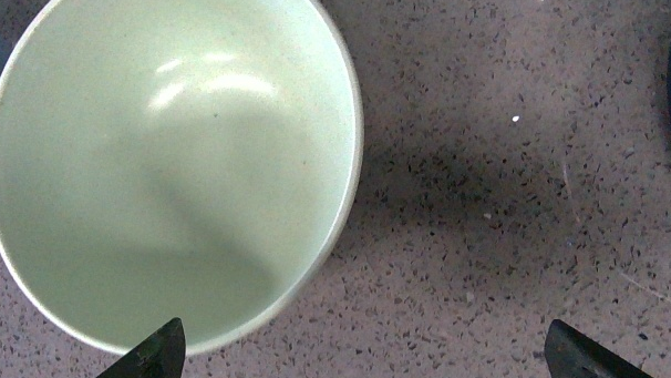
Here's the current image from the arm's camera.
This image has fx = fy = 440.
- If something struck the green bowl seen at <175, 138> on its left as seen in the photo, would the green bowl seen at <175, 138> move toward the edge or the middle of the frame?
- the middle
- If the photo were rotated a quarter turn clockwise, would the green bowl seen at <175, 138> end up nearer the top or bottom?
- top
